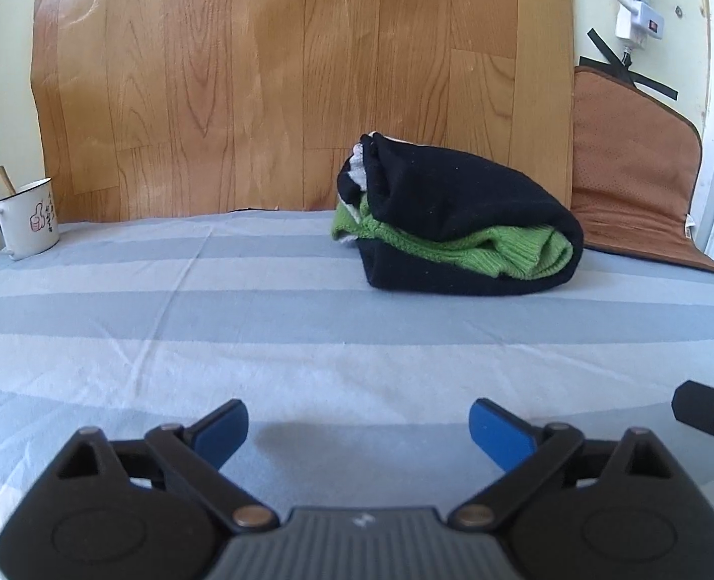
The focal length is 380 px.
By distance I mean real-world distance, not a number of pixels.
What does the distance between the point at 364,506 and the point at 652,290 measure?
34.6 cm

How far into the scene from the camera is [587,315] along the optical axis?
23.9 cm

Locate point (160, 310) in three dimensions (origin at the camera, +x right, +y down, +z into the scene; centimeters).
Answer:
(-13.4, 1.2, 23.2)

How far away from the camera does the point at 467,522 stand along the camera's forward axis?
5.4cm

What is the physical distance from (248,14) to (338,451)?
0.456 metres

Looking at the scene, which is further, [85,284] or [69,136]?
[69,136]

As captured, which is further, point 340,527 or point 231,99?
point 231,99

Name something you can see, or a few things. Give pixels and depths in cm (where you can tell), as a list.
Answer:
- power strip [625,27]
- white enamel mug [23,219]
- striped blue-and-white sheet [202,322]: 22.1 cm
- wood-pattern sheet [279,86]: 39.5 cm

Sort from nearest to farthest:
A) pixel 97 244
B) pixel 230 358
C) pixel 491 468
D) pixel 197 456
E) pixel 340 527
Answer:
pixel 340 527 → pixel 197 456 → pixel 491 468 → pixel 230 358 → pixel 97 244

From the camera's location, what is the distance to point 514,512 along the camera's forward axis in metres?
0.057

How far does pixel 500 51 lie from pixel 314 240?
0.338m

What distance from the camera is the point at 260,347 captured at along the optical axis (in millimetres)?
202

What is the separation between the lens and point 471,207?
266 mm

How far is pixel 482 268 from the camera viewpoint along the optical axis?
259 mm

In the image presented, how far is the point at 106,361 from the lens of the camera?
18.3cm

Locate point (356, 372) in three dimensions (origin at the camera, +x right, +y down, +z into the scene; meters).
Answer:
(0.000, 0.042, 0.187)

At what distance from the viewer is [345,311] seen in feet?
0.775

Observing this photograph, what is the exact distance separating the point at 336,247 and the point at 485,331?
0.518 ft
